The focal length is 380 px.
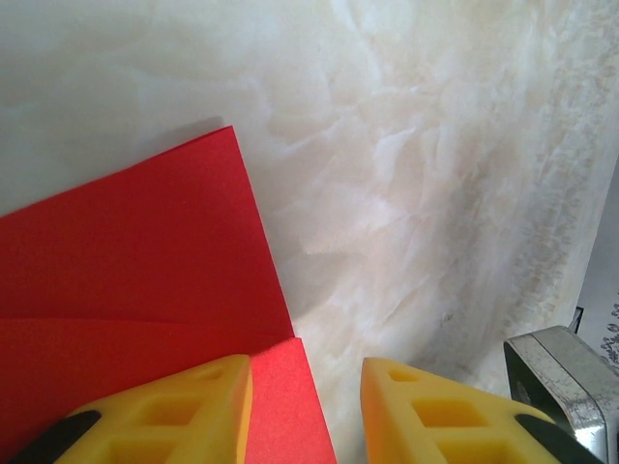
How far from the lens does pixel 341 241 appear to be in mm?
110

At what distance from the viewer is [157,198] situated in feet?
0.219

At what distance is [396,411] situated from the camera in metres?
0.065

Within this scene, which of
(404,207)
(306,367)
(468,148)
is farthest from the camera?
(468,148)

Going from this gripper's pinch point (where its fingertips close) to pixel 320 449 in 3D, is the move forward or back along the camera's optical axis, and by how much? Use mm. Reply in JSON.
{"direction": "forward", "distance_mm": 26}

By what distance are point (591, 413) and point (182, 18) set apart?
146mm

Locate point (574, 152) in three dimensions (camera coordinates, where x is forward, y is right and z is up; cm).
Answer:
(29.2, 21.0, 6.4)

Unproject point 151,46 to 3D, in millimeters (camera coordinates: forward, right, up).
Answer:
(62, -25, 31)

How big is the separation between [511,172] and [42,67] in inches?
8.16

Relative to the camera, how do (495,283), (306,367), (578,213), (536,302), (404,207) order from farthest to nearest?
1. (578,213)
2. (536,302)
3. (495,283)
4. (404,207)
5. (306,367)

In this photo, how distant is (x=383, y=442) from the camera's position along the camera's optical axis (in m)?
0.071

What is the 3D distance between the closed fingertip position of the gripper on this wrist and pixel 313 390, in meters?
0.020

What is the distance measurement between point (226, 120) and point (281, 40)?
0.070 feet

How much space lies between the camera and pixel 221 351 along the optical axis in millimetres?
84

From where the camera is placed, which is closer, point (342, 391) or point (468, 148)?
point (342, 391)

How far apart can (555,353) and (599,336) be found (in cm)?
58.9

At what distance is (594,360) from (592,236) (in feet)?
1.446

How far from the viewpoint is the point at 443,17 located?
0.390 feet

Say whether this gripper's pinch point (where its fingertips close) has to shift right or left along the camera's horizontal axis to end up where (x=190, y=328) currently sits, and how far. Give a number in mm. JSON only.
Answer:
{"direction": "left", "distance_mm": 24}

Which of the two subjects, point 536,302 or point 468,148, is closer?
point 468,148

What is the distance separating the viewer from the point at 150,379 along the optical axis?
0.074 meters

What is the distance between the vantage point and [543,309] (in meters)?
0.362

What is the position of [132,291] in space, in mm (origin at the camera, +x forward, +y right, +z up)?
(68, -30, -10)

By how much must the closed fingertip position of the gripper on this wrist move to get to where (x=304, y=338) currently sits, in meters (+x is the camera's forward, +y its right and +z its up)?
(0.016, -0.001, 0.005)

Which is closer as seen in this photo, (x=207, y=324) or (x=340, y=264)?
(x=207, y=324)

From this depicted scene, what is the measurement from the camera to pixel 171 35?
0.063 m

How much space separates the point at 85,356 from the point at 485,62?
0.532 feet
